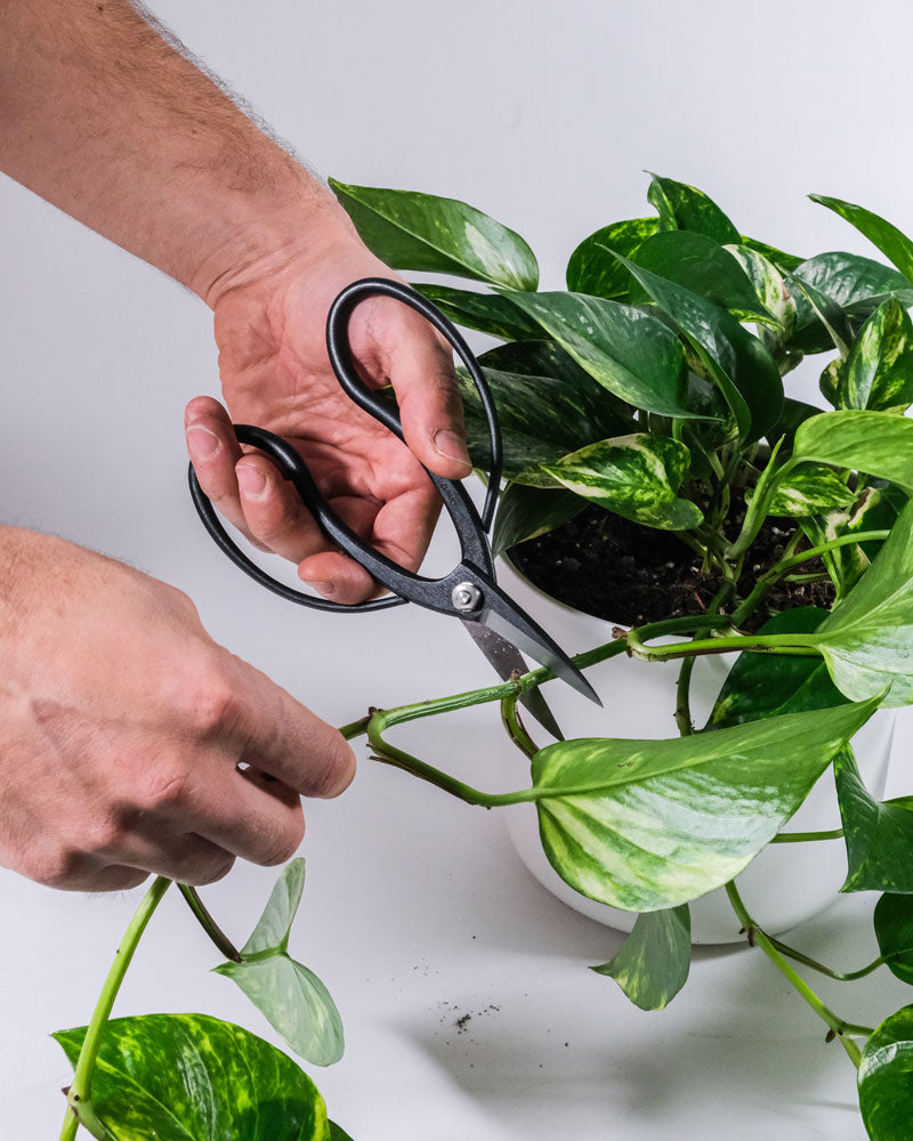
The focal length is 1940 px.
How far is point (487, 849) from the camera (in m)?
0.863
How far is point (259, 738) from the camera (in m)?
0.651
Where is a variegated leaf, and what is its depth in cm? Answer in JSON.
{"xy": [677, 803], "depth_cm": 59.4}
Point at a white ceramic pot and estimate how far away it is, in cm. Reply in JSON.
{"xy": [652, 713], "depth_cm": 73.6}
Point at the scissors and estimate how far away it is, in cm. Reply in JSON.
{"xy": [469, 527], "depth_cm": 72.4}
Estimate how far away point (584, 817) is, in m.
0.624
